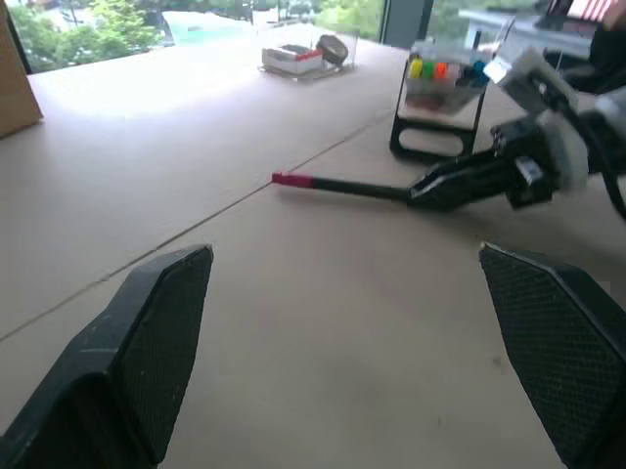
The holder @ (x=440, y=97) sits 34 cm from the camera.
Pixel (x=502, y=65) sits 25 cm from the camera.
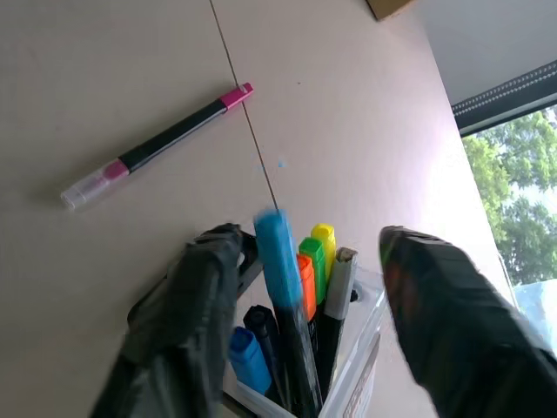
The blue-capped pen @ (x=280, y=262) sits 13 cm from the camera.
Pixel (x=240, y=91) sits 25 cm from the camera.
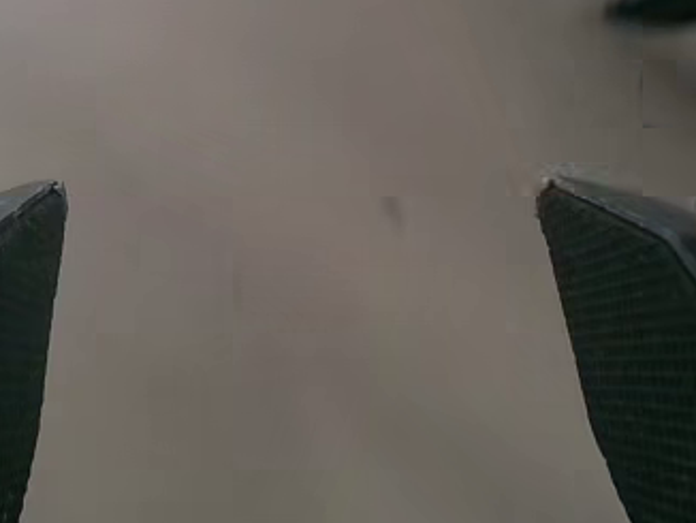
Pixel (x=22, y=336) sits 8 cm from the camera.
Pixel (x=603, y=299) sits 9 cm from the camera.
